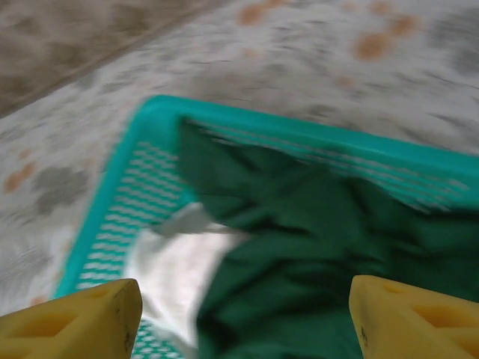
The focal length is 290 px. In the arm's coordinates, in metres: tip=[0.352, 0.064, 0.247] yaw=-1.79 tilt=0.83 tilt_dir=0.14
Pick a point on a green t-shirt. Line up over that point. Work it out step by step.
Green t-shirt: pixel (314, 247)
Going straight down, the gripper lands at: (310, 282)
Gap right in the image ~ 0.004 m
Gap up in the image ~ 0.024 m
Image right, in the arm's axes = (cos(yaw), sin(yaw)) = (cos(-1.79), sin(-1.79)) = (-0.217, -0.976)
Image up, in the arm's axes = (-sin(yaw), cos(yaw)) = (0.976, -0.217)
Move = gap right * image right + gap up * image up = 0.004 * (-0.217, -0.976) + 0.024 * (0.976, -0.217) = (0.023, -0.009) m
Target = tip + move = (0.352, 0.064) + (0.023, -0.009) = (0.375, 0.055) m
Length of the move = sqrt(0.023**2 + (-0.009)**2) = 0.025 m
Lined up before moving (within 0.02 m)? 0.025 >= 0.02, so no
